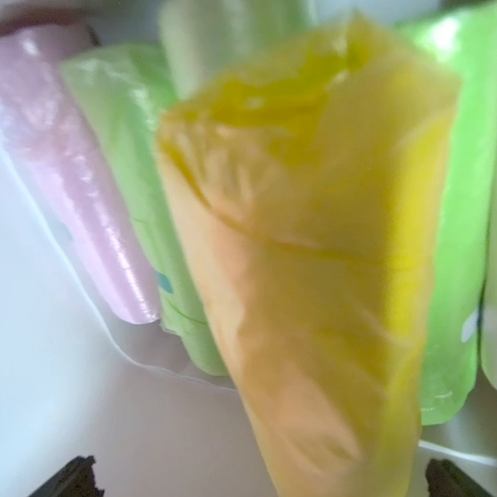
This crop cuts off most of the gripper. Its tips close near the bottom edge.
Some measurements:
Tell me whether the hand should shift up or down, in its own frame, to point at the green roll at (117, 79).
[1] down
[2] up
[2] up

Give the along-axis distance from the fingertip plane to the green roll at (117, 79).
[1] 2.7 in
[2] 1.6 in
[1] 2.7 in

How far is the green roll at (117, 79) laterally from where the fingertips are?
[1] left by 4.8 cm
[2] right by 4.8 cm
[1] left by 4.8 cm

